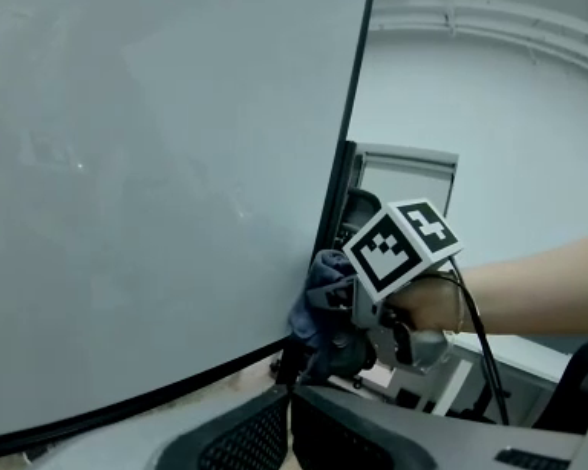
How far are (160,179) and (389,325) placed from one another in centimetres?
24.8

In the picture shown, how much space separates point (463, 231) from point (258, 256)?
5.322 feet

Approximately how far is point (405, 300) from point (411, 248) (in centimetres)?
6.4

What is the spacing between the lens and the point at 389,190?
1815 millimetres

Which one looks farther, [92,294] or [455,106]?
[455,106]

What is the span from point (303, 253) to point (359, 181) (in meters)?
1.788

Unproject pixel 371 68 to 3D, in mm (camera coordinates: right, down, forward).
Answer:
(677, -1497, 1838)

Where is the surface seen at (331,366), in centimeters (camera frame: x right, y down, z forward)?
(5.2, 17.4, 27.3)

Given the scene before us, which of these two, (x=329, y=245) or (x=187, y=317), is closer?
(x=187, y=317)

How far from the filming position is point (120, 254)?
5.44 inches

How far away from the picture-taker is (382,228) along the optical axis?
20.3 cm

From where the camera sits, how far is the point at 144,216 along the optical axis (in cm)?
15.0

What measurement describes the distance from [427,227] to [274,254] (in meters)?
0.173

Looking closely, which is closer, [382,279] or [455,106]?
[382,279]

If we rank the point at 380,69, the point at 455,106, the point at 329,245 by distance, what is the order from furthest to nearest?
the point at 380,69 → the point at 455,106 → the point at 329,245

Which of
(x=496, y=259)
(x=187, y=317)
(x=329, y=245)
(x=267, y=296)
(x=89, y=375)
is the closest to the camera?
(x=89, y=375)

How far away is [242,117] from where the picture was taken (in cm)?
20.4

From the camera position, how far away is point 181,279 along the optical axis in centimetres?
18.3

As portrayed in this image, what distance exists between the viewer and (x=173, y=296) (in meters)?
0.178

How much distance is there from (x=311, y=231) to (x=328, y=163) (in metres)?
0.106

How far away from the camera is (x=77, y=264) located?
0.114 metres

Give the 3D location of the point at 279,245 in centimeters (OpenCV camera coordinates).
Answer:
(-1.8, 1.3, 28.9)

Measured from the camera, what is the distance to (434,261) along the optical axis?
0.169 m
